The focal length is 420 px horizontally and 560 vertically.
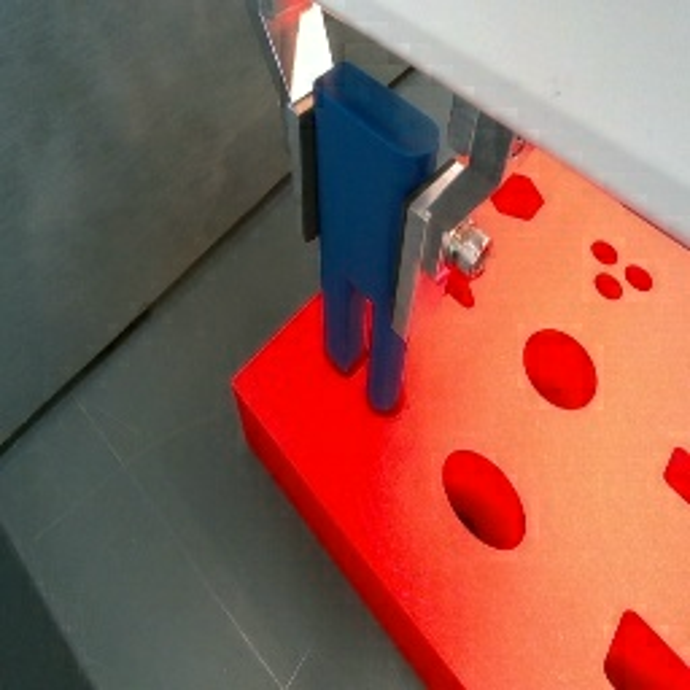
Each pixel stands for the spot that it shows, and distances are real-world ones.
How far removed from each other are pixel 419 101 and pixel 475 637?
1.133 feet

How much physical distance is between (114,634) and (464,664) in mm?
157

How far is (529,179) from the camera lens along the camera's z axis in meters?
0.267

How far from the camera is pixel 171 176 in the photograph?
276mm

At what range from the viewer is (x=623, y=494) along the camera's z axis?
0.586 feet

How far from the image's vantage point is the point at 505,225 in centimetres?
24.7

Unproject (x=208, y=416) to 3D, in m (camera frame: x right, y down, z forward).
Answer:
(-0.074, 0.030, 0.245)

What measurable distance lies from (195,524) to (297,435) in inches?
2.95

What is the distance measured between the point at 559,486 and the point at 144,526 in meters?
0.200

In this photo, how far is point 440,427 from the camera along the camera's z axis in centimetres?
19.0

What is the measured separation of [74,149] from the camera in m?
0.244

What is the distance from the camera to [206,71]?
28.7 centimetres

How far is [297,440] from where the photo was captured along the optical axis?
18.6 centimetres

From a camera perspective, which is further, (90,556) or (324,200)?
(90,556)

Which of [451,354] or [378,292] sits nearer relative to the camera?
[378,292]

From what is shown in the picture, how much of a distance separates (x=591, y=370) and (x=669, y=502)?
0.173 feet

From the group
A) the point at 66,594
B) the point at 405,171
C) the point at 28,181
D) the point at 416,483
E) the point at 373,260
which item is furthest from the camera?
the point at 28,181

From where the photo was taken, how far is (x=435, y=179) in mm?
108

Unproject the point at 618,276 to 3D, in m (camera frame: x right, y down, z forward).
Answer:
(0.157, -0.030, 0.233)

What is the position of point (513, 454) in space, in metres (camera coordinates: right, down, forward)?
(0.078, 0.035, 0.185)

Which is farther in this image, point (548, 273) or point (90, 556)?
point (548, 273)

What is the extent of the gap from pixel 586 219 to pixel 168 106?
0.268m

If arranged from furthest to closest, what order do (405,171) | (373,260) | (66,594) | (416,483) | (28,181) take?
1. (28,181)
2. (66,594)
3. (416,483)
4. (373,260)
5. (405,171)
